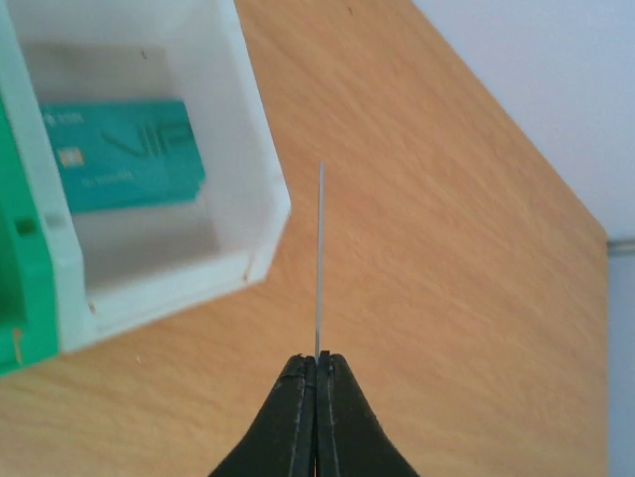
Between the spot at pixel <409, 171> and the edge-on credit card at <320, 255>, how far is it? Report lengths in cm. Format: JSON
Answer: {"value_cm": 16}
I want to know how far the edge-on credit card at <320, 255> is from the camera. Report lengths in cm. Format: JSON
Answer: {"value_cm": 34}
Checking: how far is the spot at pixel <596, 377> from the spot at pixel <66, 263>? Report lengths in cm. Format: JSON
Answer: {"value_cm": 78}
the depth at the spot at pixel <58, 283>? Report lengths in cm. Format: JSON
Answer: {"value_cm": 17}
